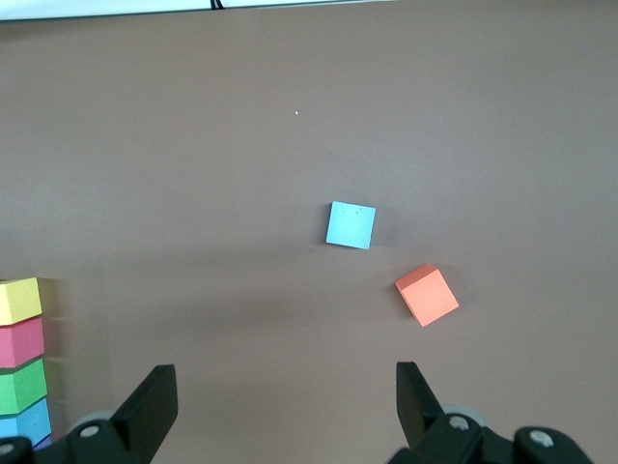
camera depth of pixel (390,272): 588 millimeters
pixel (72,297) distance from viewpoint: 602 millimeters
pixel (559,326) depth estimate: 585 millimeters
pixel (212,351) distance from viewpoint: 601 millimeters
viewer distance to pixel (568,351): 587 millimeters
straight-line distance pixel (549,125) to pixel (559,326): 314 millimeters
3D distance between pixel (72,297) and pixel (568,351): 799 millimeters
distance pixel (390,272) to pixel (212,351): 312 millimeters
